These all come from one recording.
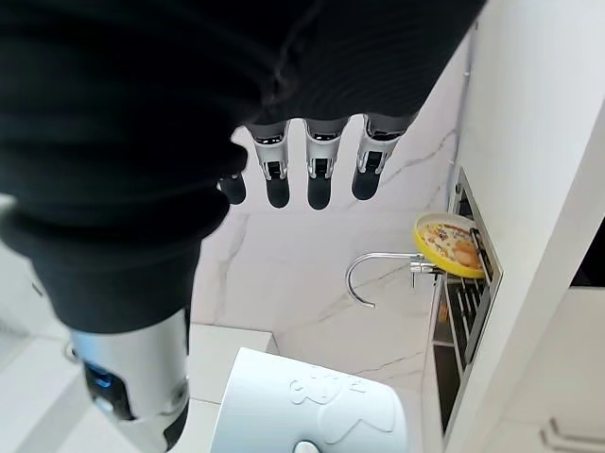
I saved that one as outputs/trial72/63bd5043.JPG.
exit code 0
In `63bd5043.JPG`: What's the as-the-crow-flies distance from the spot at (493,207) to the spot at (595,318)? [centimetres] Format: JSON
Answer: {"result_cm": 22.1}
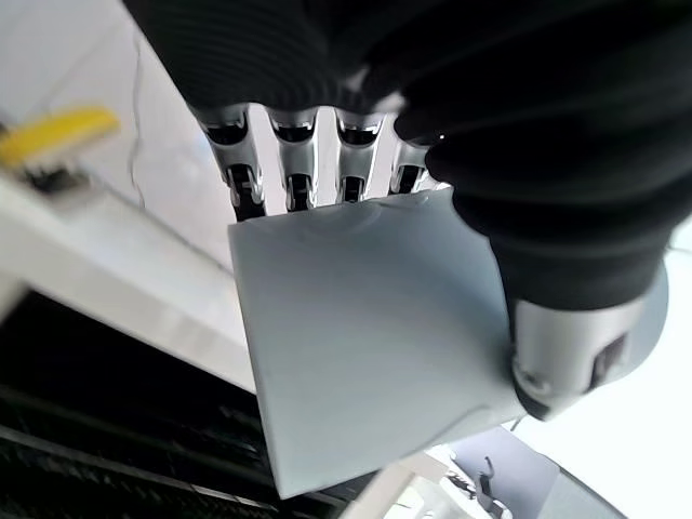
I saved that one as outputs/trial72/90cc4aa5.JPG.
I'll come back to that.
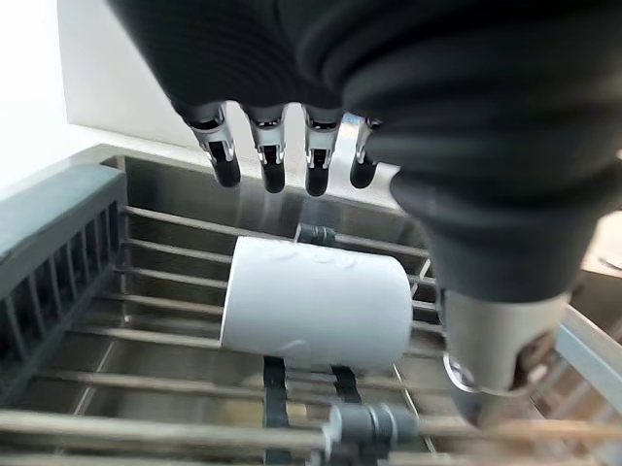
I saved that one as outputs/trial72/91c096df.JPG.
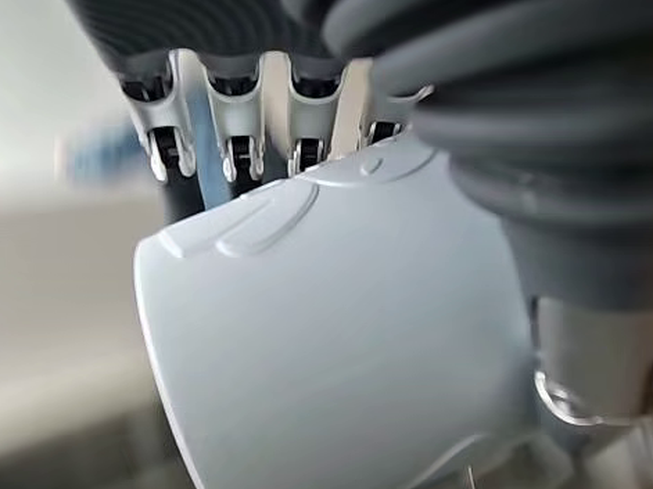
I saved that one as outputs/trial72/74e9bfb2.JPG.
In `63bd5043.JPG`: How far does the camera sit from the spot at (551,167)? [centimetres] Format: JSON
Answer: {"result_cm": 36.7}
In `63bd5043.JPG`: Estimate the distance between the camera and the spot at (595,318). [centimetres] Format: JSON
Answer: {"result_cm": 42.9}
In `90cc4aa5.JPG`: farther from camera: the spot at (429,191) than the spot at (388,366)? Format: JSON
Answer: {"result": true}
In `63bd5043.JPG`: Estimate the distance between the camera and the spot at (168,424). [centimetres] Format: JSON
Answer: {"result_cm": 9.0}
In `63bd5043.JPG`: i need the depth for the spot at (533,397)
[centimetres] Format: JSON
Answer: {"result_cm": 59.1}
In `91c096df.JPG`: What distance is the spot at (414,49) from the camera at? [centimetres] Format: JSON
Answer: {"result_cm": 4.6}
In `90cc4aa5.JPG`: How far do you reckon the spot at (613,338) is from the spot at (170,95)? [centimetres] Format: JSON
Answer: {"result_cm": 86.2}
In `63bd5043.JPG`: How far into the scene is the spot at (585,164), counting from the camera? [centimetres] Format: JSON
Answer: {"result_cm": 29.1}
